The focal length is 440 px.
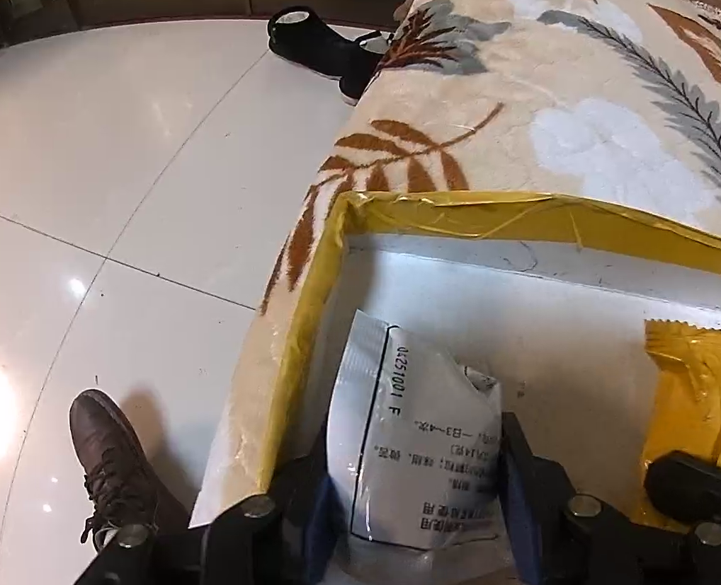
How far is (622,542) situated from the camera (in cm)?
5.8

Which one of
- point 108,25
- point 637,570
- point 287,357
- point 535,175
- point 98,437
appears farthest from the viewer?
point 108,25

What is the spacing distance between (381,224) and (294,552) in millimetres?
101

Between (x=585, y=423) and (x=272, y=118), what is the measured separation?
0.830 metres

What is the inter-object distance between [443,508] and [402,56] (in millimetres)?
250

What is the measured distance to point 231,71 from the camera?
0.907m

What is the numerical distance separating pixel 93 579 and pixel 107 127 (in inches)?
42.27

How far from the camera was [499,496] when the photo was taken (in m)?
0.092

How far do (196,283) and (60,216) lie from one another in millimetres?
407

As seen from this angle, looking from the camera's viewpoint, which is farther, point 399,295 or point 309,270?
point 399,295

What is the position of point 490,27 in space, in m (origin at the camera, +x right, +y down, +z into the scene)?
(0.078, -0.176, 0.238)

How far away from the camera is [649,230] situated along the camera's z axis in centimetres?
11.5

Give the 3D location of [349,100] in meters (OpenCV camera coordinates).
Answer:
(-0.031, -0.388, 0.822)

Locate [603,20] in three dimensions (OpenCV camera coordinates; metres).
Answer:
(0.172, -0.209, 0.243)

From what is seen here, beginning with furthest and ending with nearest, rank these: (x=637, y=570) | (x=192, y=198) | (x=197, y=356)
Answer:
1. (x=192, y=198)
2. (x=197, y=356)
3. (x=637, y=570)

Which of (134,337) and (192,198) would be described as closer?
(134,337)

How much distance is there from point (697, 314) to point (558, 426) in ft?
0.272

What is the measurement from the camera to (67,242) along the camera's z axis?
704 millimetres

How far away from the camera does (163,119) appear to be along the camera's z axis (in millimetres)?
844

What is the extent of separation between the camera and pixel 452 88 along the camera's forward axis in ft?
0.692

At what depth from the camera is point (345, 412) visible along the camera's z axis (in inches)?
3.54

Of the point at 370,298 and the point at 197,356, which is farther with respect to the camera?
the point at 197,356

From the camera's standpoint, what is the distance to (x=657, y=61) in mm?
222
